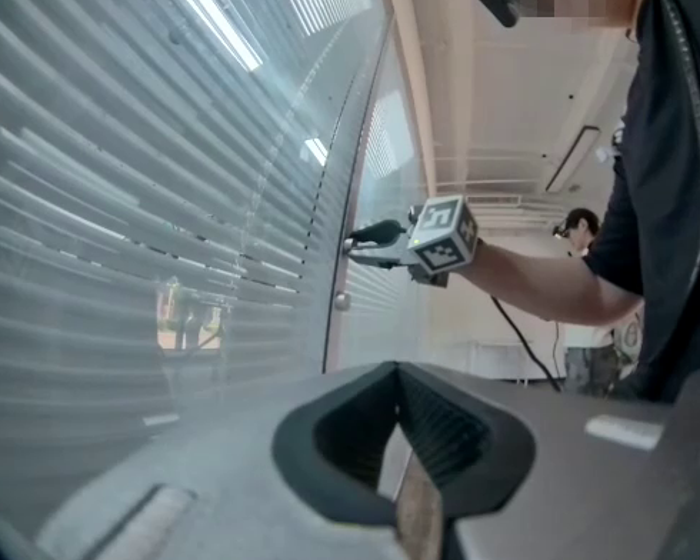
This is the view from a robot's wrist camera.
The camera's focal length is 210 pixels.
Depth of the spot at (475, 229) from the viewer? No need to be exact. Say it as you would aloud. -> Ten inches
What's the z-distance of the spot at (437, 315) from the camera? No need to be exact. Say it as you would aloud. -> One hundred seventeen inches
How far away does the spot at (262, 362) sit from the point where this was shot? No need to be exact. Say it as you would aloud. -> Nine inches
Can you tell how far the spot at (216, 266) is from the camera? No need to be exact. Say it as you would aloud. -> Seven inches
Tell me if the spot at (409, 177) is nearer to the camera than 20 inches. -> No
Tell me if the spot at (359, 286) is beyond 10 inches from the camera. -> Yes
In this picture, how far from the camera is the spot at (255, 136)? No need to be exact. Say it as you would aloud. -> Eight inches
